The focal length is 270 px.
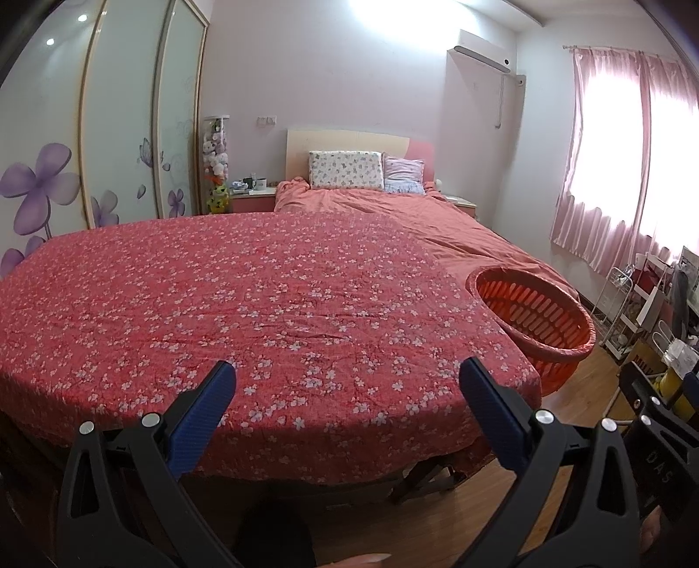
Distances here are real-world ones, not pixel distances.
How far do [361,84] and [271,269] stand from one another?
101.04 inches

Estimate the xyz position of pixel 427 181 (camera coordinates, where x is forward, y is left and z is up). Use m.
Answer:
(2.567, -0.818, 1.090)

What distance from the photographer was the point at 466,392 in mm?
97

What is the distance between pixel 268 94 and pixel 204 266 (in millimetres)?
2402

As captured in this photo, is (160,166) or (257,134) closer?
(160,166)

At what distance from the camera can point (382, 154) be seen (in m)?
2.36

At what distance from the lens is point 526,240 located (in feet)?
8.57

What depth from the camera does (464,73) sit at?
2.10 m

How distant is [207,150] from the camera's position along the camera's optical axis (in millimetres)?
1938

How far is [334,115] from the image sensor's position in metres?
2.20

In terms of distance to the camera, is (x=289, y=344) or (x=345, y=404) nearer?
(x=345, y=404)

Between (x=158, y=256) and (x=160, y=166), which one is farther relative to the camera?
(x=160, y=166)

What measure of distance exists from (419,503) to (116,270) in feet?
3.46

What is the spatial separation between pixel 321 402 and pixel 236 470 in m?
0.12

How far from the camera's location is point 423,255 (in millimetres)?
503

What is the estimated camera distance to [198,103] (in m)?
1.79

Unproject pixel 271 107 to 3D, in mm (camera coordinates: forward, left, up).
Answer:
(2036, 710, 1666)

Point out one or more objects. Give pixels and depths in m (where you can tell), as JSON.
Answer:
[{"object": "cloth-covered table", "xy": [262, 306], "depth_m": 0.318}, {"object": "nightstand", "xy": [254, 201], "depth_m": 2.117}, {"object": "bed", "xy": [393, 210]}]
